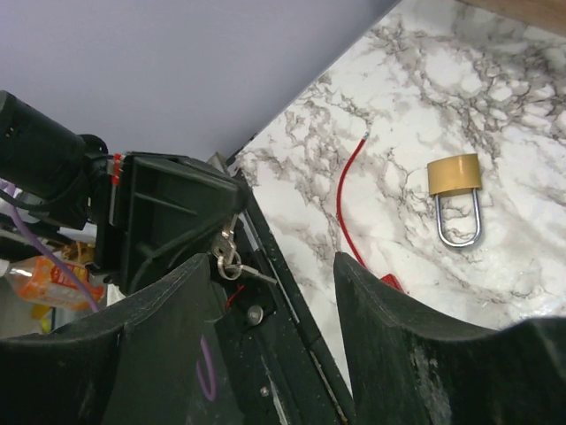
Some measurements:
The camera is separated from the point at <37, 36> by 0.49 meters.
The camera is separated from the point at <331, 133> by 0.57 meters.
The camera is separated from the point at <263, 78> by 0.67 meters.
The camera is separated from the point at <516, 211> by 0.37 meters.
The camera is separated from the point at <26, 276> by 0.66 meters.
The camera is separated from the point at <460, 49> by 0.49 meters.
